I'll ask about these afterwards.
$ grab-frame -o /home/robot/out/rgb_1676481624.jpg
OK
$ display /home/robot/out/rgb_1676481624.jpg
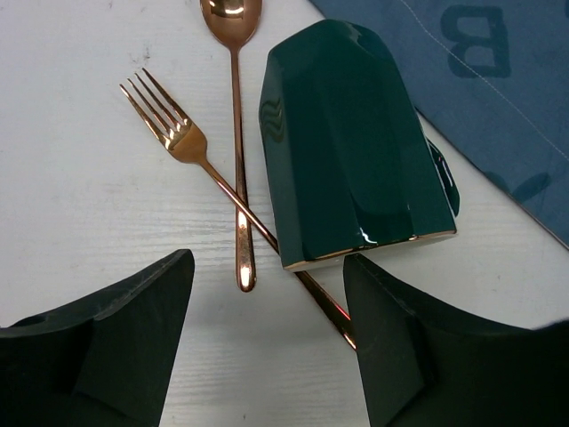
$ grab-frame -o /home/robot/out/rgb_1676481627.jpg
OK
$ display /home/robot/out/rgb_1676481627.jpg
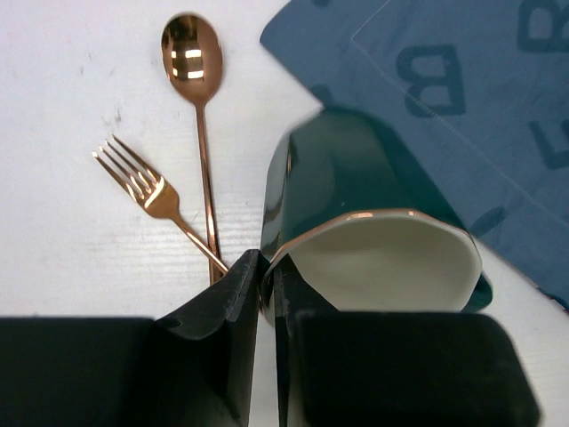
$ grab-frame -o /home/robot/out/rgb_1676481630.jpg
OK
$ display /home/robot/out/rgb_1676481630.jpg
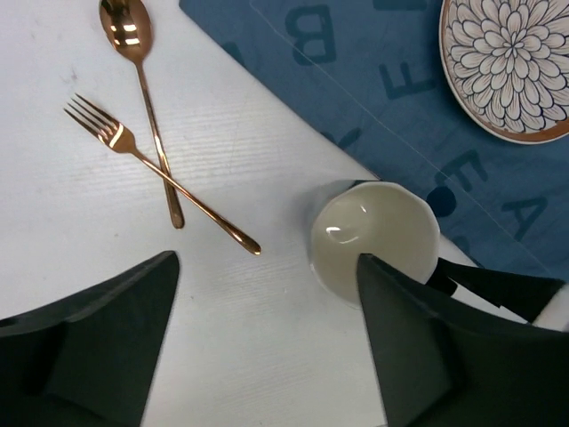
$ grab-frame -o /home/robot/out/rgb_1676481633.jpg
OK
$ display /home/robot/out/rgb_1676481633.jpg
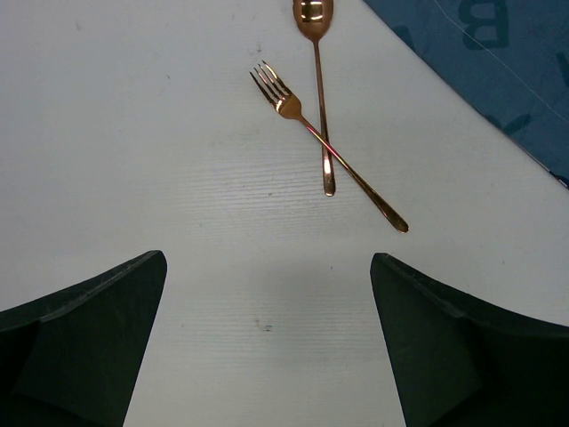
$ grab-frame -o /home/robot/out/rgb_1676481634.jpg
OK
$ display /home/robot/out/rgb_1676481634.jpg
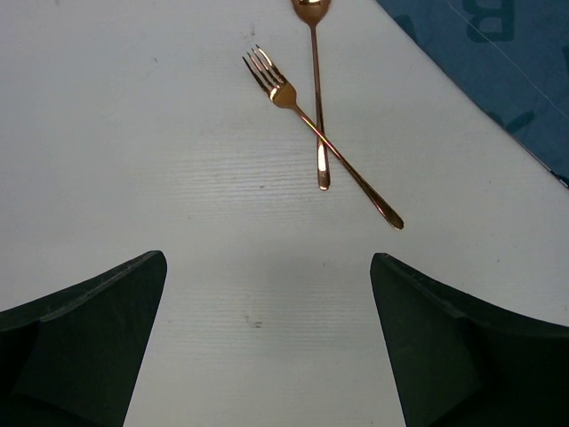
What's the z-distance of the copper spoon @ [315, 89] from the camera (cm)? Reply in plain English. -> I'd say 32 centimetres.
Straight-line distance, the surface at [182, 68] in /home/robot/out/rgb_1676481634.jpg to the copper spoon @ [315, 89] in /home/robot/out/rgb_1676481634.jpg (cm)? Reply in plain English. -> They're about 13 centimetres apart.
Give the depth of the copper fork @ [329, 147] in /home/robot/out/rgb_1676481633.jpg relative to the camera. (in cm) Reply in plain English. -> 34 centimetres or so.
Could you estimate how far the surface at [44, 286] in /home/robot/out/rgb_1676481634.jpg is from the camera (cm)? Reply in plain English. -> 33 centimetres or so.
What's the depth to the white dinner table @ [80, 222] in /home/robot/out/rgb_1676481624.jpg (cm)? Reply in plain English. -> I'd say 20 centimetres.
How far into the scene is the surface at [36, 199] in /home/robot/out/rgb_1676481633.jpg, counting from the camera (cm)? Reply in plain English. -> That's 35 centimetres.
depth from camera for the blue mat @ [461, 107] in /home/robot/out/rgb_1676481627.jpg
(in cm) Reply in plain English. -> It's 24 centimetres away.
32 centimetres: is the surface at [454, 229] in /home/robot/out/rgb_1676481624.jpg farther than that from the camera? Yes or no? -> No
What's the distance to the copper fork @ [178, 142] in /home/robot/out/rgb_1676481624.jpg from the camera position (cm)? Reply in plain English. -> About 21 centimetres.
